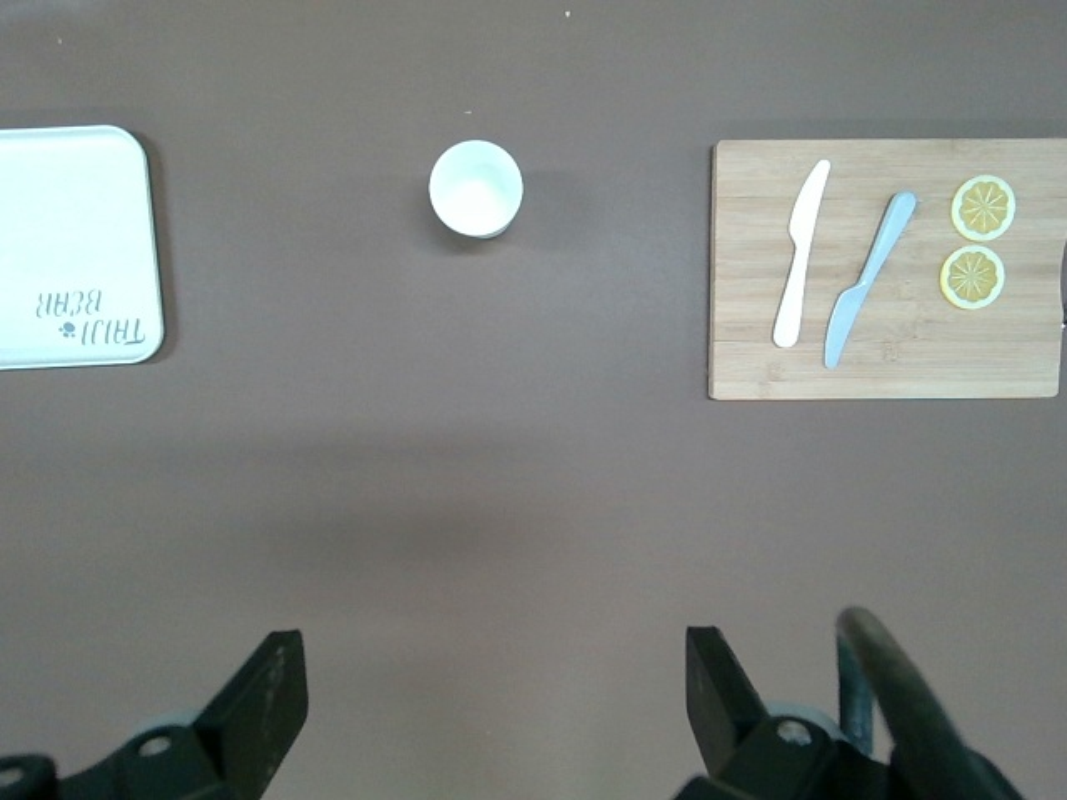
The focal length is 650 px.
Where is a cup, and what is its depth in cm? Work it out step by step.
Pixel: (475, 182)
Edge pixels: (429, 189), (522, 189)
Apparent size = 522 - 429 = 93 px
Actual size ≈ 7.7 cm
Distance = focal length × actual size / apparent size = 650 × 7.7 / 93 = 53.8 cm
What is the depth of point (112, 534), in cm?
64.0
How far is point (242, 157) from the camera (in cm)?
60.5
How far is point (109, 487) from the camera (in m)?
0.636
